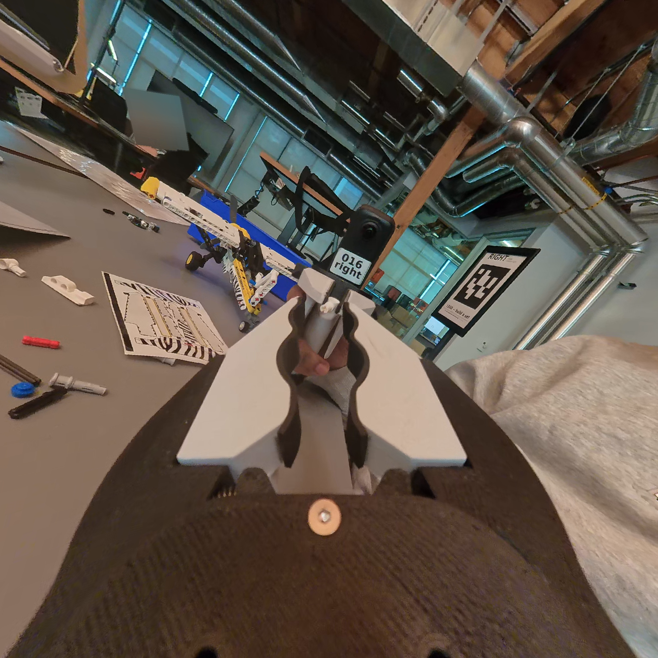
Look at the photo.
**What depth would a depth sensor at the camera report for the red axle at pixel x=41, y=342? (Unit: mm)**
163

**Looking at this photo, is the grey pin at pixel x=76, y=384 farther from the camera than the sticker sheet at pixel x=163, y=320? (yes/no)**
No.

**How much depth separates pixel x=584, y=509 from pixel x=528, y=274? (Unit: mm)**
2724

